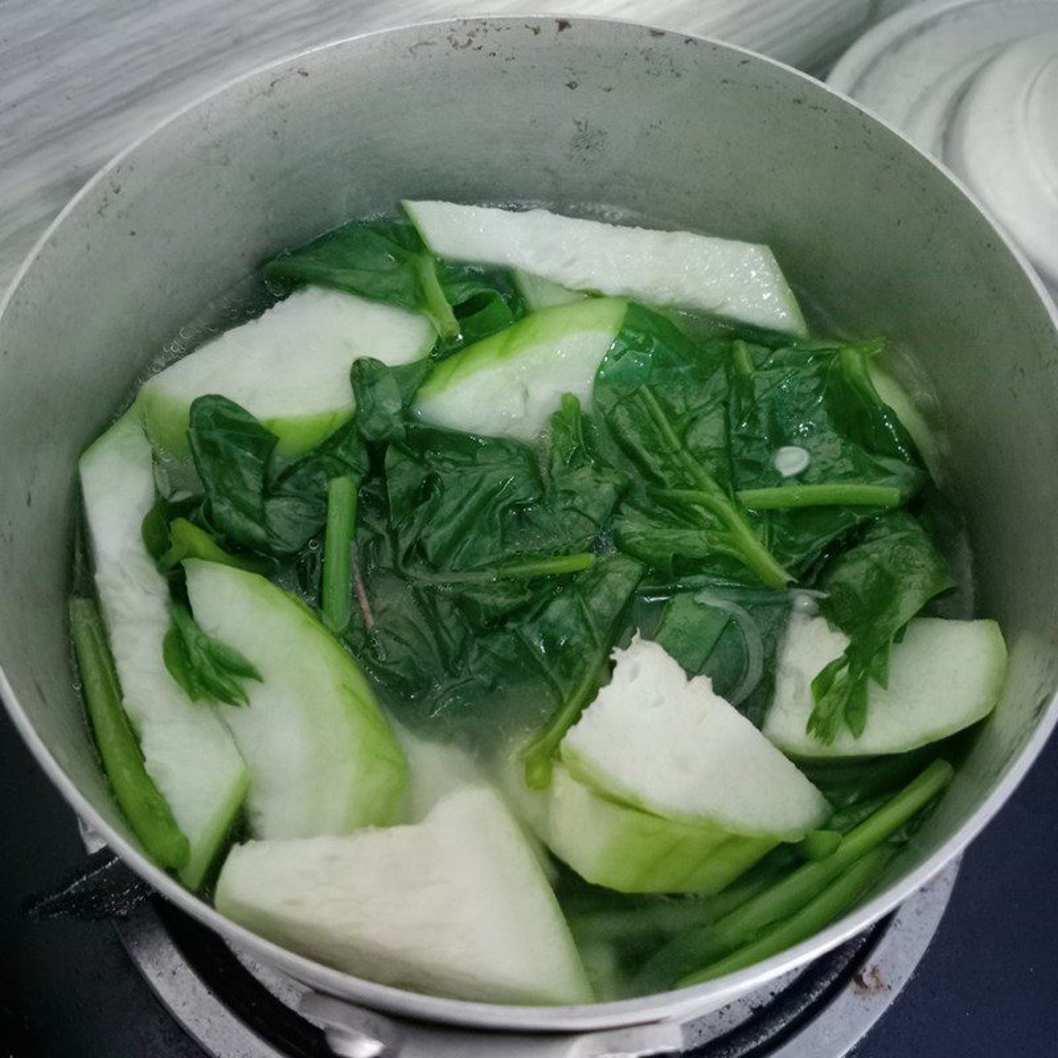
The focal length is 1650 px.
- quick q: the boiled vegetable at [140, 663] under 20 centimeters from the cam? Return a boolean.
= false
